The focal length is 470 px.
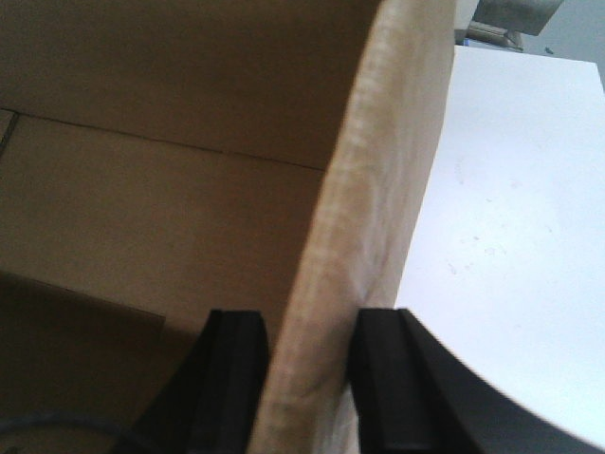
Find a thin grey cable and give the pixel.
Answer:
(66, 417)

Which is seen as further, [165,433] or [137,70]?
[137,70]

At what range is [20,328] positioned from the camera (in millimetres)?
354

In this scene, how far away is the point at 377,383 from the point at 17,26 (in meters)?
0.294

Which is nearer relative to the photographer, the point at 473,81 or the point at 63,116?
the point at 63,116

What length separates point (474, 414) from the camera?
0.071m

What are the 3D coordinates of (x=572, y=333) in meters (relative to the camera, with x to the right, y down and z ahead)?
(0.260, 0.103, 0.460)

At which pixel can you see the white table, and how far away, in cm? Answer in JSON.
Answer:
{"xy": [511, 236], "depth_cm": 51.0}

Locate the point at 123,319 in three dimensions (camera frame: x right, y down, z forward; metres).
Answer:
(-0.131, 0.068, 0.349)

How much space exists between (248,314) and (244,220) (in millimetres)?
256

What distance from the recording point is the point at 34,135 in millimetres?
405

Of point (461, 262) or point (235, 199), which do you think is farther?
point (461, 262)

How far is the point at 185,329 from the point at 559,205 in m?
0.432

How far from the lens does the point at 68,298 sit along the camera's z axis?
0.360 metres

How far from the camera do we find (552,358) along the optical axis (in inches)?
17.63

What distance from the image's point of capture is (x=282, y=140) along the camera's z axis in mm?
327

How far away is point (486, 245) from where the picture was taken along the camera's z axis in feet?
1.652

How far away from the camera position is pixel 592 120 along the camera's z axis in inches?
23.78

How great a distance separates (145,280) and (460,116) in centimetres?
43.7
